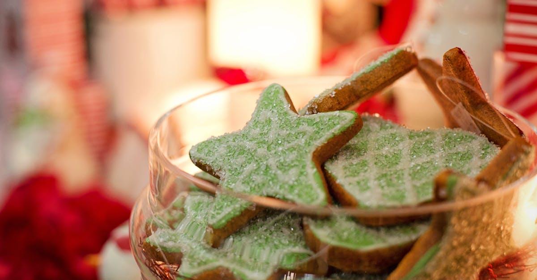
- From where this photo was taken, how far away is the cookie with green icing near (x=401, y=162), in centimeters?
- 33.0 centimeters
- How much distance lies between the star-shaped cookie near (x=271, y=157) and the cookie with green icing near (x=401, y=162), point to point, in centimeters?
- 5.2 centimeters
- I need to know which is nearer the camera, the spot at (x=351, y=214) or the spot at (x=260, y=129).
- The spot at (x=351, y=214)
